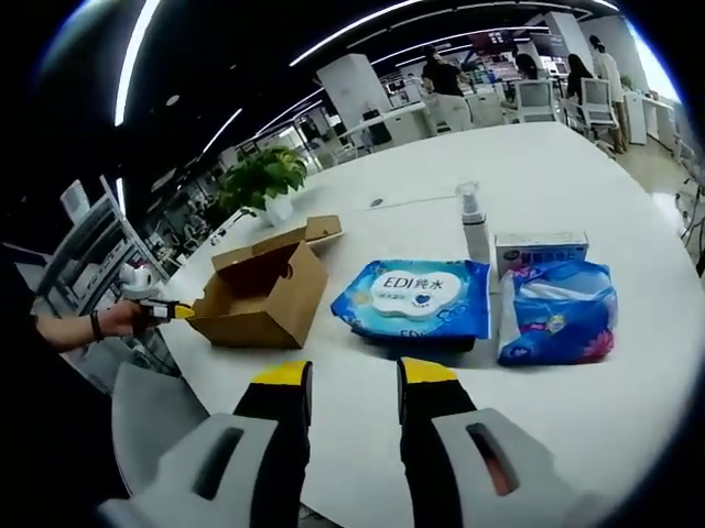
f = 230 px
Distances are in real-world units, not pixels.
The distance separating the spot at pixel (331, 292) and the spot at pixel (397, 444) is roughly 27.4 cm.
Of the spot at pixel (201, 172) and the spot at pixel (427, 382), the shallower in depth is the spot at pixel (427, 382).
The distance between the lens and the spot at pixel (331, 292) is 39.9 cm.
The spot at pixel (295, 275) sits 35.0 cm from the camera.
